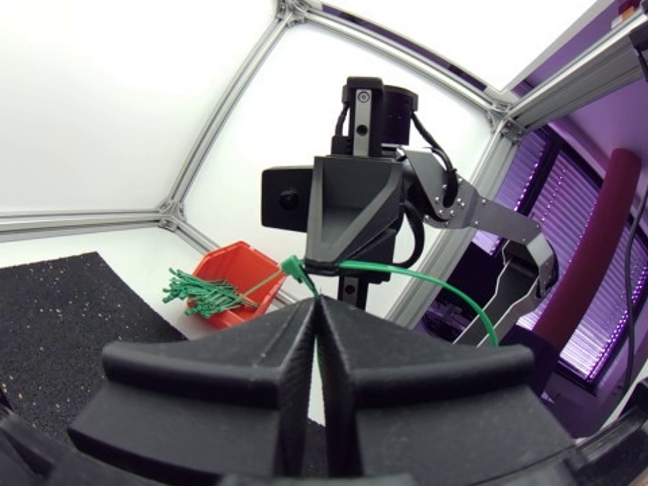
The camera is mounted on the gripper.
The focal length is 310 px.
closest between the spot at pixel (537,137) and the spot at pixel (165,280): the spot at pixel (165,280)
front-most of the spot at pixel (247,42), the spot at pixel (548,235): the spot at pixel (247,42)
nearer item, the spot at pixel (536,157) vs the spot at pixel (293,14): the spot at pixel (293,14)
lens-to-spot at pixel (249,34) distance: 69 centimetres
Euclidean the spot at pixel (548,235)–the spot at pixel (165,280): 282 centimetres
